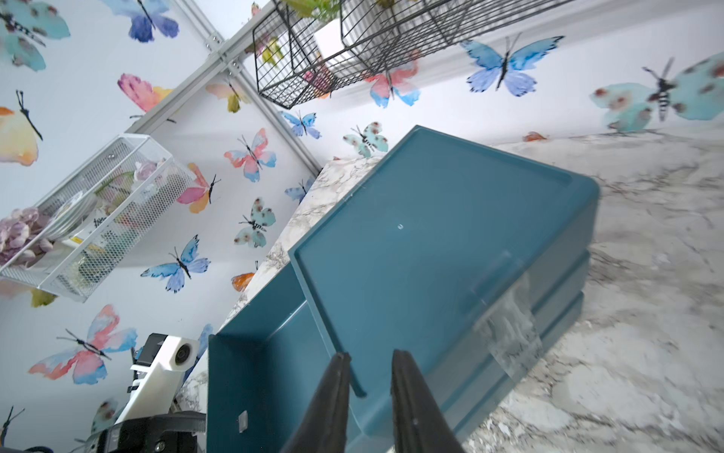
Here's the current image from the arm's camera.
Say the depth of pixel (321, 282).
23.6 centimetres
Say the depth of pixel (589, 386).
26.7 centimetres
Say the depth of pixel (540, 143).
46.6 centimetres
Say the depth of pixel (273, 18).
51.6 centimetres
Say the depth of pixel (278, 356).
31.0 centimetres
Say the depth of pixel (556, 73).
39.4 centimetres
